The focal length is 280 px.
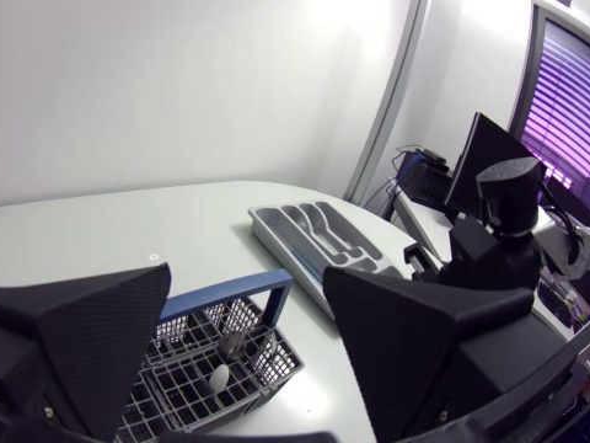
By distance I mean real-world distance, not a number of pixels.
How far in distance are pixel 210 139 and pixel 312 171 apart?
54.1cm

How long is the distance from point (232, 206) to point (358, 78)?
77.0cm

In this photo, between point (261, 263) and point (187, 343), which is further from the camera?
point (261, 263)

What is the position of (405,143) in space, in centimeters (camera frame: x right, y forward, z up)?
(78.9, 180.2, 52.4)

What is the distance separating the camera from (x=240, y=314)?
1.094 feet

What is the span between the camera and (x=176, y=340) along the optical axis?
264 mm

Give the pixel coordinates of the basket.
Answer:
(215,362)

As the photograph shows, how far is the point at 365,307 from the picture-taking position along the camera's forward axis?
79mm

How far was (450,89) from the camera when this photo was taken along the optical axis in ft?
5.817

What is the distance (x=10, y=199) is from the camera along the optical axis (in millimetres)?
405

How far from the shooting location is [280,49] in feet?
2.384

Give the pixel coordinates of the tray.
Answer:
(288, 240)

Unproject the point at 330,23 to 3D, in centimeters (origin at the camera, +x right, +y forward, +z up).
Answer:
(15.1, 78.4, 66.9)

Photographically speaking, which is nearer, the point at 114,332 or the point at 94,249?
the point at 114,332

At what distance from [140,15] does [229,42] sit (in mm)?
252

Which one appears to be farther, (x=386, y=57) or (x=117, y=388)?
(x=386, y=57)

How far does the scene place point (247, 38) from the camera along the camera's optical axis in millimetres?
634

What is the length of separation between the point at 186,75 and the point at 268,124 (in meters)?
0.344

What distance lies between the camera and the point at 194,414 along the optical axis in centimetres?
20.2
